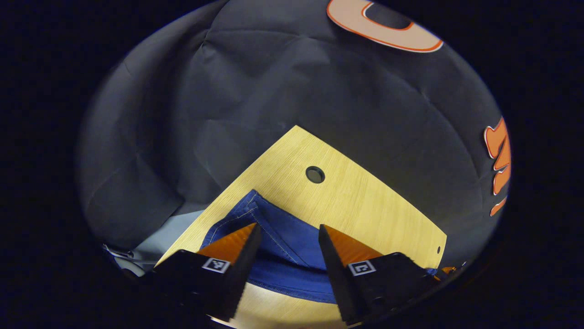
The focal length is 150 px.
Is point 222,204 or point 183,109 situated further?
point 183,109

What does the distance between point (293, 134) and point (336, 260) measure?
1.516 feet

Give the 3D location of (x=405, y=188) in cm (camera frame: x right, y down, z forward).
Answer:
(44.8, 9.3, 44.3)

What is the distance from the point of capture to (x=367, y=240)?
326mm

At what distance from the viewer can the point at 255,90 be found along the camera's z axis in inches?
16.09

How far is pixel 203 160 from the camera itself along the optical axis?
0.603 meters

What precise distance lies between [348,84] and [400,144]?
0.793 ft

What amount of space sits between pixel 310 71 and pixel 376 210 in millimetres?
519

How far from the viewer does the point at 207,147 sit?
1.852 ft

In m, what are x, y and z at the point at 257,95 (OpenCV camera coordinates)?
(-0.115, -0.273, 0.425)

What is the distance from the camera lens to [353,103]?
1.119 ft

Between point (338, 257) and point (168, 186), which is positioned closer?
point (338, 257)

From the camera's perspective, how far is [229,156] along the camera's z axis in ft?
2.087

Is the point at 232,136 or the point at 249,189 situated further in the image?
the point at 232,136

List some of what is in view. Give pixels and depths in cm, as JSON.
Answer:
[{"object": "wooden table", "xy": [365, 200], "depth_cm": 41.3}]

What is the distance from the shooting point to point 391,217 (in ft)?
1.324

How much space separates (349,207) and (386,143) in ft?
0.801

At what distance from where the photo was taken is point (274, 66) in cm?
32.7
